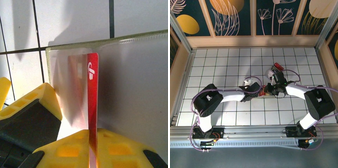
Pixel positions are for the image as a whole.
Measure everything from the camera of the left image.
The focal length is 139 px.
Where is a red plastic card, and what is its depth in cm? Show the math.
Location: (92, 87)
Opposite edges: (92, 53), (92, 150)
Size in pixels = 150 - 53 = 97 px
True size ~ 5.9 cm
Depth = focal length * true size / size in pixels = 139 * 5.9 / 97 = 8.5 cm
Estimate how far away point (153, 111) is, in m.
0.10
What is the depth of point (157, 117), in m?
0.10
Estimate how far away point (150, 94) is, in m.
0.10
